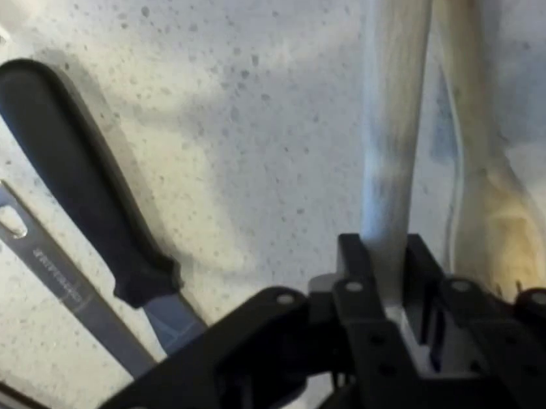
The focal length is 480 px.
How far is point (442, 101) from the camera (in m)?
0.25
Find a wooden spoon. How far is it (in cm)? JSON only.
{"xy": [511, 239], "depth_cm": 27.9}
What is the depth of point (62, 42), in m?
0.21
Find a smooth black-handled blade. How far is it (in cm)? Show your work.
Position in the image: (85, 178)
Edge pixels: (71, 218), (125, 184)
Size in the image = √((125 - 71)² + (218 - 184)²) = 64 px
True size ≈ 3.0 cm
Distance from the camera = focal length · true size / size in the image = 480 · 3.0 / 64 = 22.5 cm
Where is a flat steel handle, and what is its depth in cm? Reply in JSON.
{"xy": [64, 282], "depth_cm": 25.9}
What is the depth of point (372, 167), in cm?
14.4
